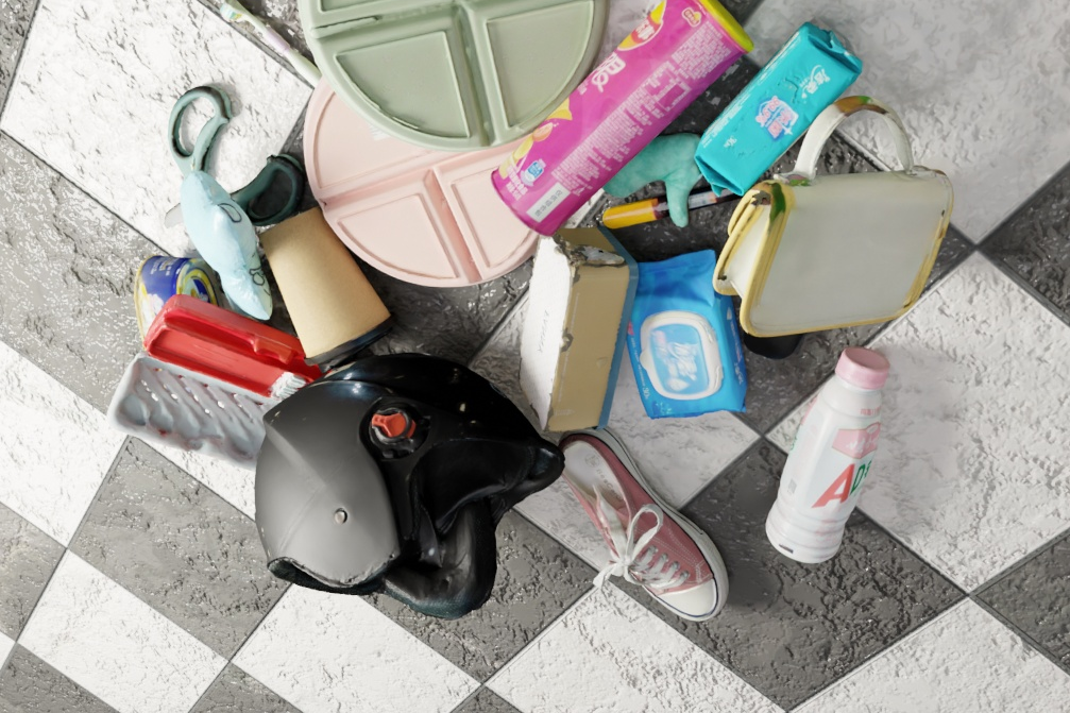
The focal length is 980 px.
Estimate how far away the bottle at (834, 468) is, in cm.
84.2
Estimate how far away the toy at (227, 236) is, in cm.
86.3
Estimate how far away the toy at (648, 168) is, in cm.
77.7
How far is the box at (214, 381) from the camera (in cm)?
93.4
